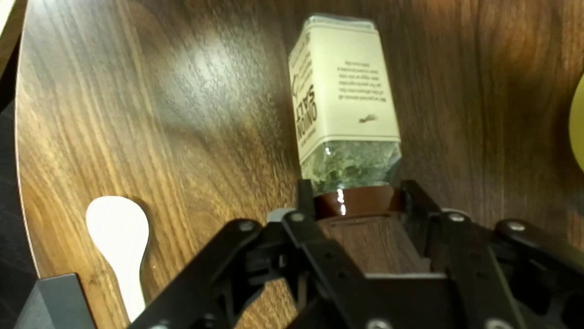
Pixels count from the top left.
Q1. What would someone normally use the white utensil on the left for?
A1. Scooping or stirring food

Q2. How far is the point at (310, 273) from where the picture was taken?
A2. Estimated at 9.4cm.

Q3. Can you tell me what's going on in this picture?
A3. A black robotic gripper is at the brown cap of a small seasoning jar with a cream label, lying on a wooden table with a white spoon off to the left.

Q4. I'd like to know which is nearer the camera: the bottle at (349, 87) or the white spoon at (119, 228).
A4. The bottle is the nearer one.

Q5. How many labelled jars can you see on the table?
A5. Just one

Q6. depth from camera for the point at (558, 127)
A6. Close to 24.1cm.

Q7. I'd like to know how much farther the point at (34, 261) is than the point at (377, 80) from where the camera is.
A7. The point at (34, 261) sits 6.5cm further back.

